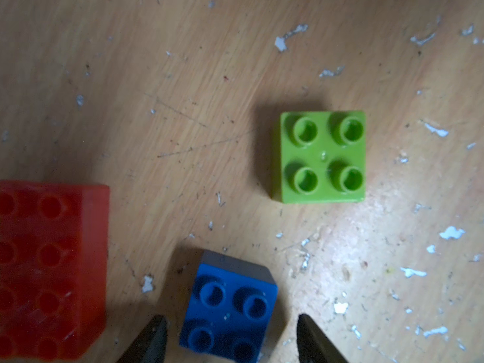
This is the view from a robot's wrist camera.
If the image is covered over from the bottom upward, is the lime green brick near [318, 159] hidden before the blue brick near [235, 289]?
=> No
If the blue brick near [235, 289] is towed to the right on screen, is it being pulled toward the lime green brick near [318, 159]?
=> Yes
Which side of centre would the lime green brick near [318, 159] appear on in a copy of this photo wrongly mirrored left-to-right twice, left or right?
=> Right
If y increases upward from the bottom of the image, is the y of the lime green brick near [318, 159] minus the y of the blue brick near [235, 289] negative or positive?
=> Positive
